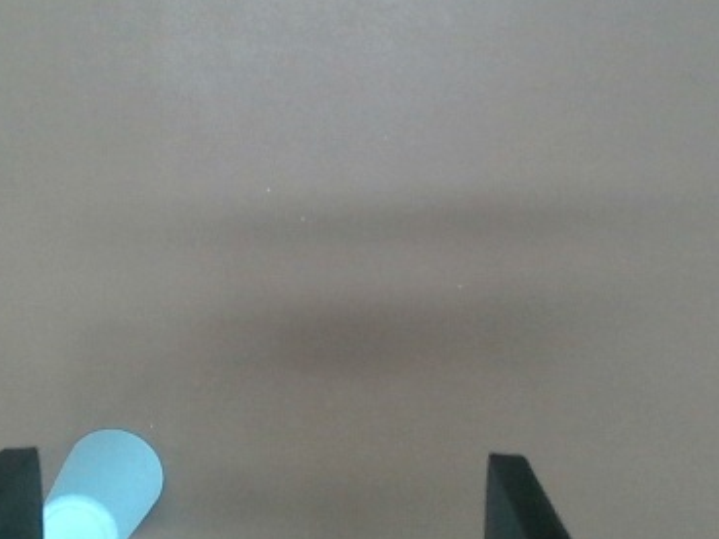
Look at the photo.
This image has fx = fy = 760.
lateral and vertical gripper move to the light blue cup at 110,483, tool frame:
left 132 mm, then down 181 mm
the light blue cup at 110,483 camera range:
522 mm
